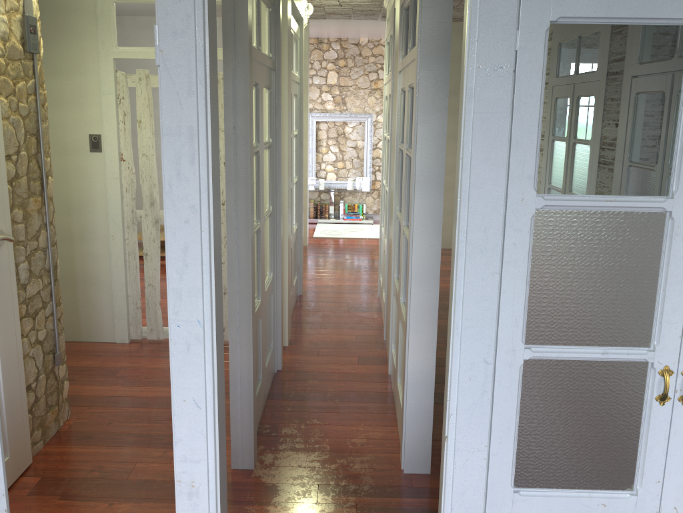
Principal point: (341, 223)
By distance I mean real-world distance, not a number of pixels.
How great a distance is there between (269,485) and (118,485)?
2.45ft

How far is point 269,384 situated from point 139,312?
140 cm

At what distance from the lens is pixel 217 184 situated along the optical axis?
5.49 feet

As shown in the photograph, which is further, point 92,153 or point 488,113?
point 92,153

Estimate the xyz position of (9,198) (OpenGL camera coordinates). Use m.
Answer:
(-1.61, 0.12, -2.87)

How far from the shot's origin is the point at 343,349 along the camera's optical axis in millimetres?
4635

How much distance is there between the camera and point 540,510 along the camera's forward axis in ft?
5.75

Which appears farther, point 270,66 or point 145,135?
point 145,135

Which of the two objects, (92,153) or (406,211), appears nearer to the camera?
(406,211)

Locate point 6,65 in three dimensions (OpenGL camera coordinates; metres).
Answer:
(-1.61, 0.76, -2.83)

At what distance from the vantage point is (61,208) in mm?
4503

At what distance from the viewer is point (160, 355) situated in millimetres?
4467

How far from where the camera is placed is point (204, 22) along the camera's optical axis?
1.53m

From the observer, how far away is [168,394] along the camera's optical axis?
3.85 meters

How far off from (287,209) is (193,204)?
9.45 ft

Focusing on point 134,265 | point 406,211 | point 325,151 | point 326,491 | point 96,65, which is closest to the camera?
point 326,491

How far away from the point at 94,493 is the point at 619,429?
7.90 feet

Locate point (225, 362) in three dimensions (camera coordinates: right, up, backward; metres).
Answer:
(-0.85, -1.02, -4.36)

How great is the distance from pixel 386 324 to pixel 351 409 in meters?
1.10

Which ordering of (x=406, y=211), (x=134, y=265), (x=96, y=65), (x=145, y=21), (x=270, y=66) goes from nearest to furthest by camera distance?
(x=406, y=211) < (x=270, y=66) < (x=96, y=65) < (x=134, y=265) < (x=145, y=21)

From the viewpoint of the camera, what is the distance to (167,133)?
1.56 metres

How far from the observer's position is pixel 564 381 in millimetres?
1693

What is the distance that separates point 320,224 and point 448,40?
7059mm
